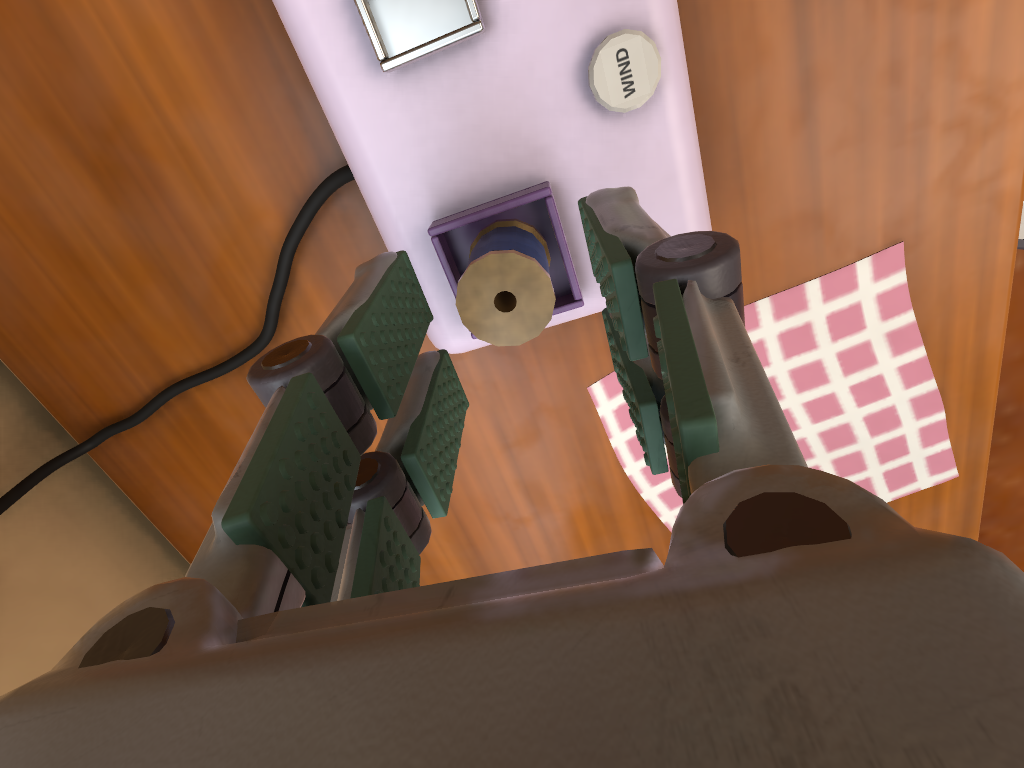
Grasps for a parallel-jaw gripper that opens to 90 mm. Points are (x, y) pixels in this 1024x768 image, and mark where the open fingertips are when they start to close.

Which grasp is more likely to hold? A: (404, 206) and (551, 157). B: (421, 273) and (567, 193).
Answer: B

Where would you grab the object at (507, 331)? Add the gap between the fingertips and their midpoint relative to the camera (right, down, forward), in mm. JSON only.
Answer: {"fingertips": [[435, 261], [579, 278]], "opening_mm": 51, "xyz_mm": [-1, -40, 183]}

